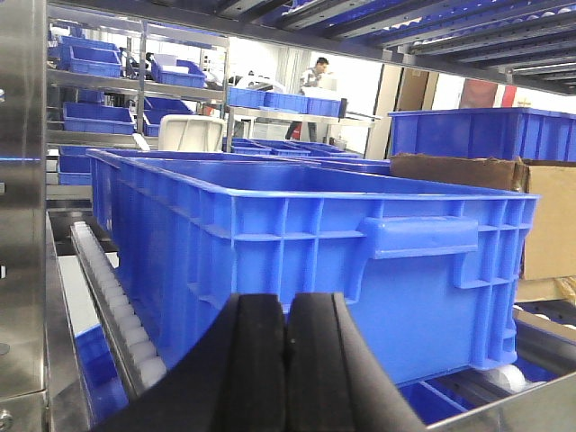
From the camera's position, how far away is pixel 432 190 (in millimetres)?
530

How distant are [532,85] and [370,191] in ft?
3.349

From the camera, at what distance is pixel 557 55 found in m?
1.176

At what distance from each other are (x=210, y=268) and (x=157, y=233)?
128 mm

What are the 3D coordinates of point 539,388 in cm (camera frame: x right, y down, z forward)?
(20.4, 15.2, 35.0)

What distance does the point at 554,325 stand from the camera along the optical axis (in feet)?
1.644

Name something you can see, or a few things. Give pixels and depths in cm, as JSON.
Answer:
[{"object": "large blue bin", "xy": [297, 243], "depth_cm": 29.4}]

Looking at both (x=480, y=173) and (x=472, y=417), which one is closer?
(x=472, y=417)

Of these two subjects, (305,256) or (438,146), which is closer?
(305,256)

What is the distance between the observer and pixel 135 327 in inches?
18.93

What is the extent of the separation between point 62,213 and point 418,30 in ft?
3.031

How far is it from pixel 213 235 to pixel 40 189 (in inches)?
4.91

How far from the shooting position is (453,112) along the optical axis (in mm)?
1254

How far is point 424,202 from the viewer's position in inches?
13.77

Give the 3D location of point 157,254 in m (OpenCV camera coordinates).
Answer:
(-0.114, 0.055, 0.415)

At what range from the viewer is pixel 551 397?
1.173 feet

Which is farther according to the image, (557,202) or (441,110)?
(441,110)

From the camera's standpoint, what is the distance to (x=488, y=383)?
1.489 feet
